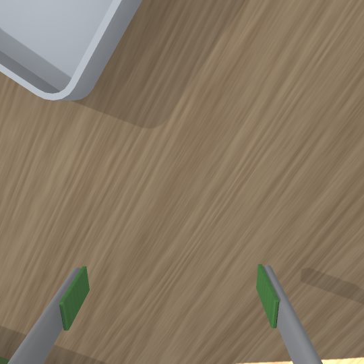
I need to know which of pixel (x=174, y=315) and pixel (x=233, y=94) is farther from the camera. -> pixel (x=174, y=315)
Quick one: depth of pixel (x=318, y=163) (cm)? Digits only. -> 17.0
Which object lies further away from the lens, pixel (x=225, y=246) or pixel (x=83, y=99)? -> pixel (x=225, y=246)
